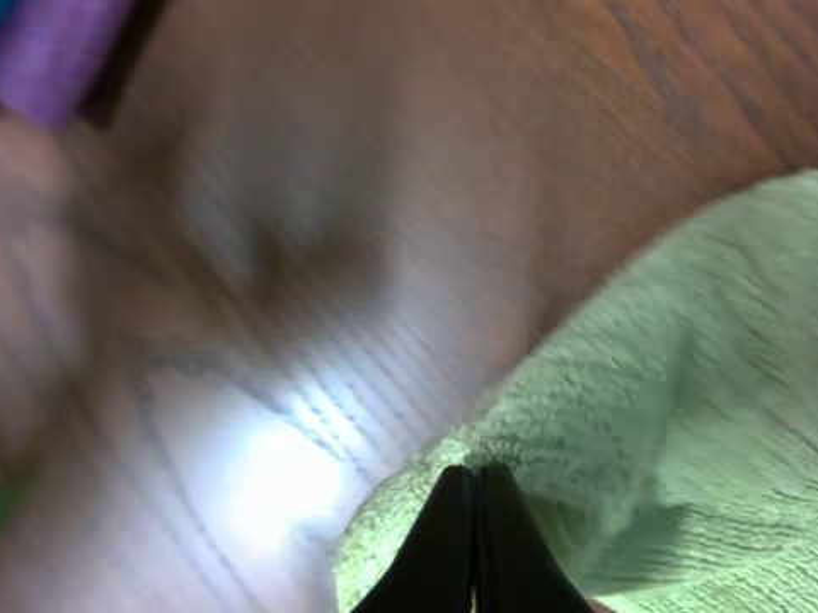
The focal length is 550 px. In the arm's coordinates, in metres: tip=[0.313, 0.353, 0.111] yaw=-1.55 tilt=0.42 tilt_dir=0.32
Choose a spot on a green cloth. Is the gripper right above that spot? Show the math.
Green cloth: pixel (754, 428)
Spot straight below the gripper: (512, 384)
Offset right in the picture ≈ 0.086 m
Offset up in the picture ≈ -0.011 m
Picture right, in the arm's axes = (cos(yaw), sin(yaw)) = (cos(-1.55), sin(-1.55)) = (0.021, -1.000)
Picture up, in the arm's axes = (-sin(yaw), cos(yaw)) = (1.000, 0.021)
Move = offset right × picture right + offset up × picture up = 0.086 × (0.021, -1.000) + (-0.011) × (1.000, 0.021) = (-0.009, -0.086) m
Goal = tip + move = (0.313, 0.353) + (-0.009, -0.086) = (0.304, 0.267) m
Length of the move = √((-0.009)² + (-0.086)²) = 0.086 m
Lined up (within 0.02 m)? 0.086 ≥ 0.02, so no
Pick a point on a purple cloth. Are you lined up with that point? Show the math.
Purple cloth: pixel (38, 62)
Spot straight below the gripper: (512, 384)
Offset right in the picture ≈ -0.177 m
Offset up in the picture ≈ 0.122 m
Picture right, in the arm's axes = (cos(yaw), sin(yaw)) = (cos(-1.55), sin(-1.55)) = (0.021, -1.000)
Picture up, in the arm's axes = (-sin(yaw), cos(yaw)) = (1.000, 0.021)
Move = offset right × picture right + offset up × picture up = -0.177 × (0.021, -1.000) + 0.122 × (1.000, 0.021) = (0.118, 0.180) m
Goal = tip + move = (0.313, 0.353) + (0.118, 0.180) = (0.431, 0.533) m
Length of the move = √(0.118² + 0.180²) = 0.215 m
Lined up (within 0.02 m)? 0.215 ≥ 0.02, so no
